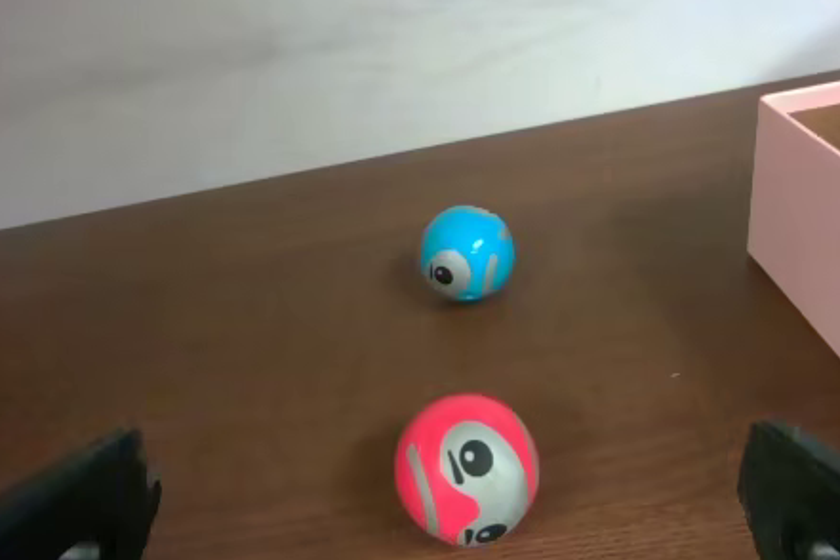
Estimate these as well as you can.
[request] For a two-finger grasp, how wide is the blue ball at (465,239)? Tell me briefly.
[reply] Close to 5.8 centimeters.
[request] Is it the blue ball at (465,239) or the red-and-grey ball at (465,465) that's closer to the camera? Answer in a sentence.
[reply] The red-and-grey ball is closer to the camera.
